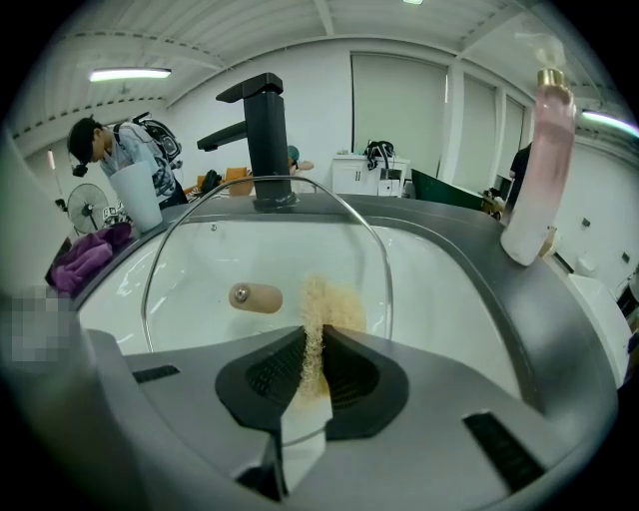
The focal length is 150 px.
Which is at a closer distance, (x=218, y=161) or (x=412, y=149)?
(x=412, y=149)

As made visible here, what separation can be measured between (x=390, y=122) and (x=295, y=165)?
1.711 m

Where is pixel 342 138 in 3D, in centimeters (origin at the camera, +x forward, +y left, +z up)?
(200.3, -33.6, 177.3)

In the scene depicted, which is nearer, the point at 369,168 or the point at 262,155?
the point at 262,155

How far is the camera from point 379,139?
1.965m

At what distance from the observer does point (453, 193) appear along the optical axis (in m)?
1.480

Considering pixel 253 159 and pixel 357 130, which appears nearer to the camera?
pixel 253 159

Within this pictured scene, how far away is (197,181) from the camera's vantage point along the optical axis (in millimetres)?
2710

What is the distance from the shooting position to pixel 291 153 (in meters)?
1.491

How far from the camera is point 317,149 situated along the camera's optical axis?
2.158 meters

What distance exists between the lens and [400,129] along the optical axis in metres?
1.797

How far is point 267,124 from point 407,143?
108.99 inches

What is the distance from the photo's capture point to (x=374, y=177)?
1.828 m

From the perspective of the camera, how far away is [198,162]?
245.7cm

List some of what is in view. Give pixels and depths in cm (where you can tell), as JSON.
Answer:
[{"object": "white sink", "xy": [439, 298]}, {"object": "pink bottle", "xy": [535, 169]}, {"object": "black faucet", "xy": [263, 139], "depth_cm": 16.4}, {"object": "glass pot lid", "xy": [231, 240]}]

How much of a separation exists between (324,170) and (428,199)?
1.677 meters

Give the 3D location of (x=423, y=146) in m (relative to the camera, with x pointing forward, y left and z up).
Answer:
(1.854, -1.662, 1.717)

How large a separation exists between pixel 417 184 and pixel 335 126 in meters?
1.504
